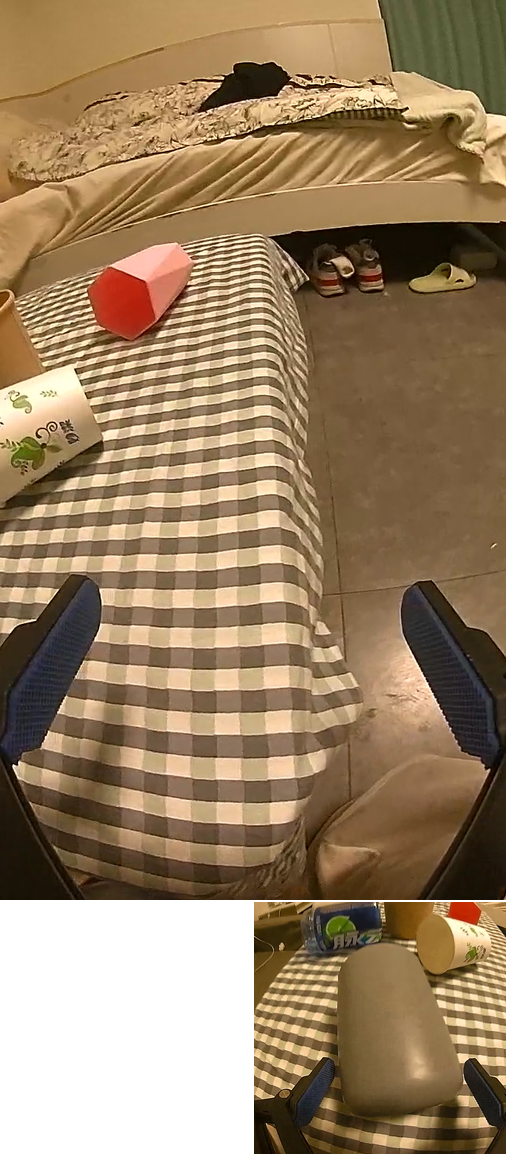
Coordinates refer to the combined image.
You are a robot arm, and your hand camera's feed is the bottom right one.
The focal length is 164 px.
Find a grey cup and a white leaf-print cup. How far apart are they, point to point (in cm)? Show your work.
Grey cup: pixel (392, 1028), depth ≈ 8.1 cm
White leaf-print cup: pixel (454, 947), depth ≈ 14.2 cm
Gap in the image plane ≈ 9.2 cm
Depth gap = 14.2 − 8.1 = 6.1 cm
Total distance = √(gap in the image plane² + depth gap²) = √(9.2² + 6.1²) = 11.0 cm
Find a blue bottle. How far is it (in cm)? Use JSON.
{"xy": [343, 924], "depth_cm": 17.6}
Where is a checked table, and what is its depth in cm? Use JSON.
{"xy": [498, 1023], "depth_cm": 15.2}
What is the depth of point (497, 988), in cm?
18.3
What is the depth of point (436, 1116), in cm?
10.3
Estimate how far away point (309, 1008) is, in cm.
15.5
